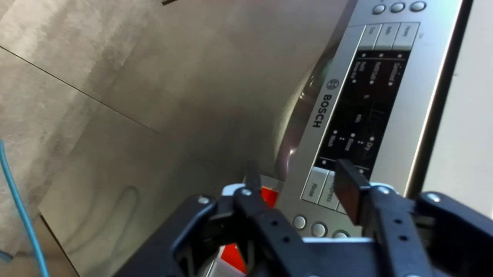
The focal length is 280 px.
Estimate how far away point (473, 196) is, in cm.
18.1
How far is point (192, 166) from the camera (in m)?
0.389
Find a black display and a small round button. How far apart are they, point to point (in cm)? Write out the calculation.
Black display: pixel (353, 135), depth ≈ 23.8 cm
Small round button: pixel (298, 220), depth ≈ 23.1 cm
Gap in the image plane ≈ 8.4 cm
Depth gap = 23.8 - 23.1 = 0.7 cm
Straight-line distance = √(gap in the image plane² + depth gap²) = √(8.4² + 0.7²) = 8.4 cm
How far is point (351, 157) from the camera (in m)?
0.231
